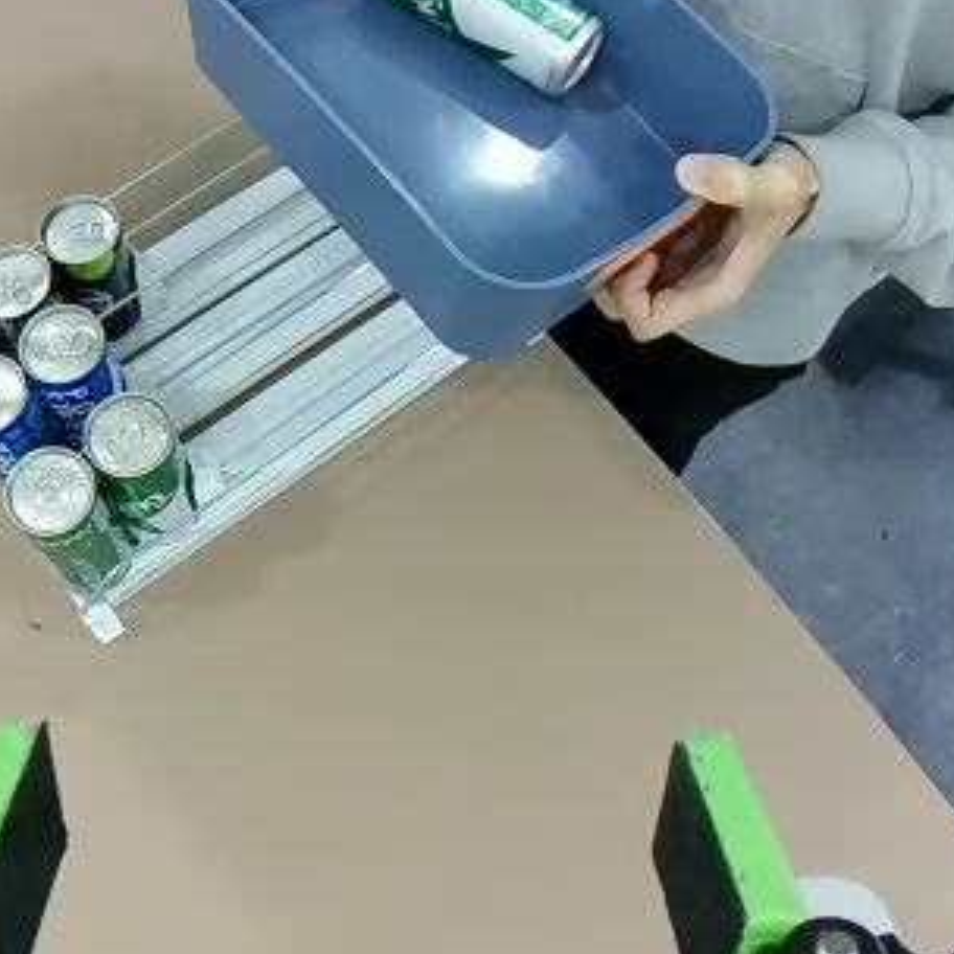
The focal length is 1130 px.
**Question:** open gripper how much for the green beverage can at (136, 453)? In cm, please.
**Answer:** 5

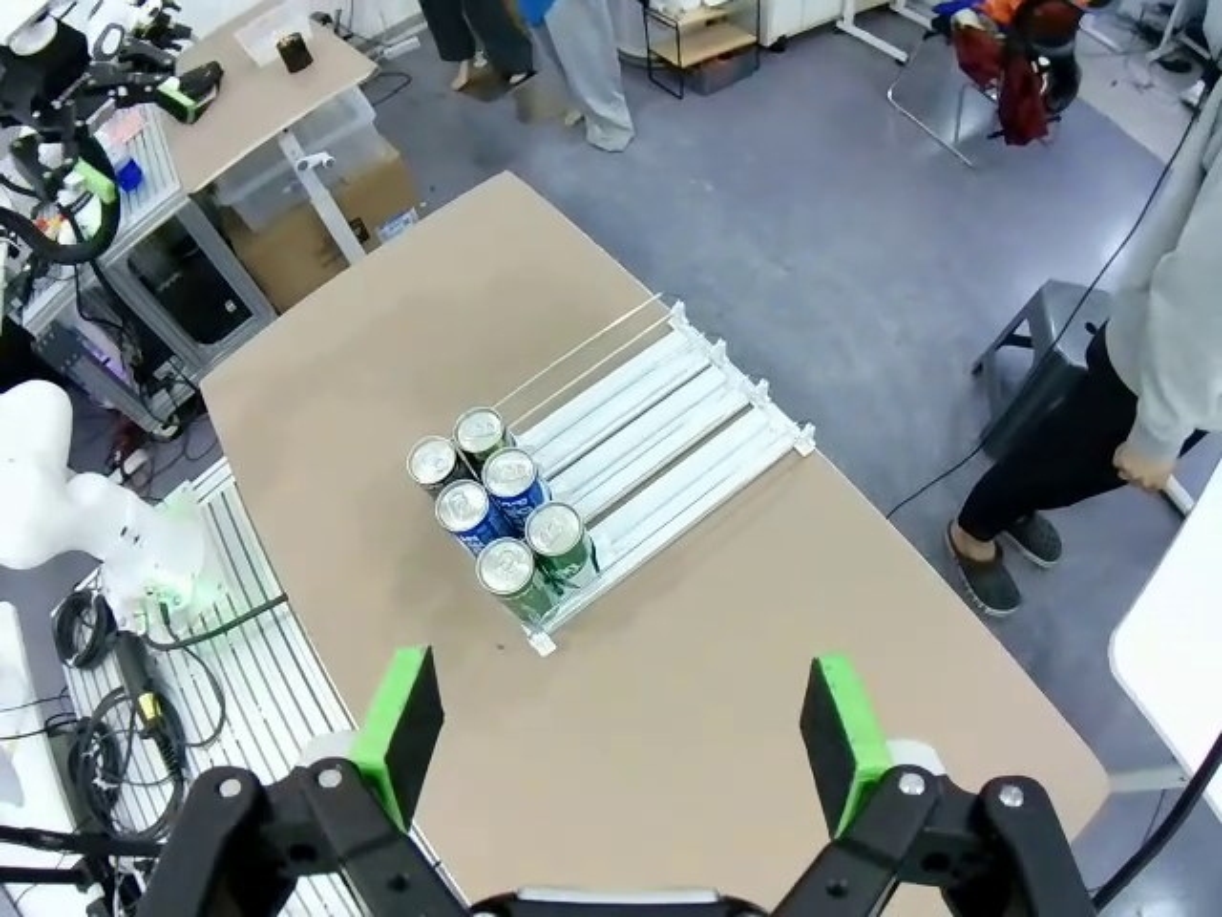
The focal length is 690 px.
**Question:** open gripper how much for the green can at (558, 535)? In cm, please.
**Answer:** 5

